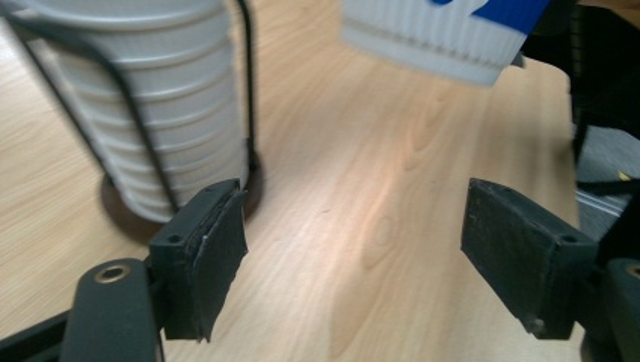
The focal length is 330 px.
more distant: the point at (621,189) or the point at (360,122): point at (621,189)
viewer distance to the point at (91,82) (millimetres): 129
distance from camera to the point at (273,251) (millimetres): 208
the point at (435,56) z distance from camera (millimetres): 93
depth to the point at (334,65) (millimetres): 368
